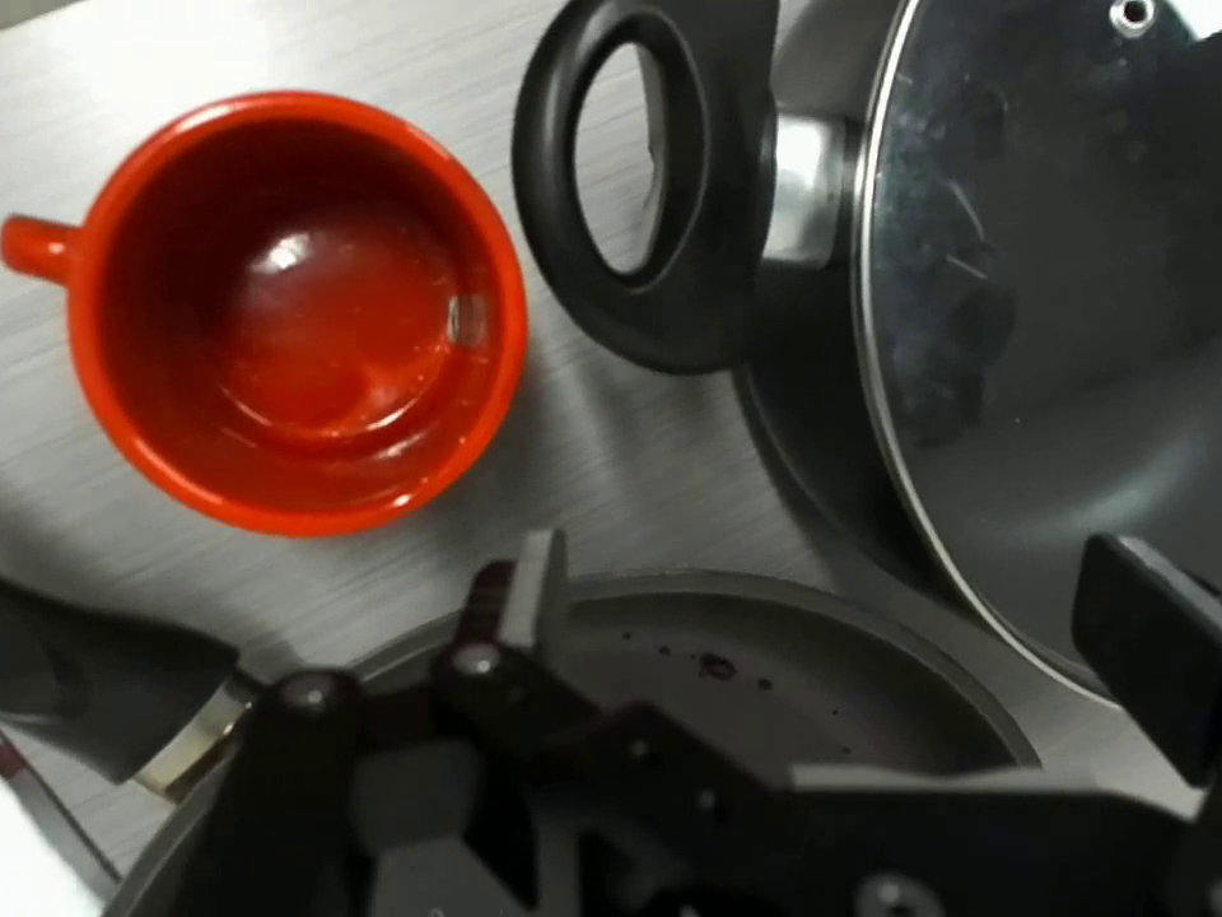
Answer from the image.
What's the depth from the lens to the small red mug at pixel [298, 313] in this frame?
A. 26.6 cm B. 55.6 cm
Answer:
A.
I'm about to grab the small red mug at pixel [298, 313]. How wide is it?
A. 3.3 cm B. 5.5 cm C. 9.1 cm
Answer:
C.
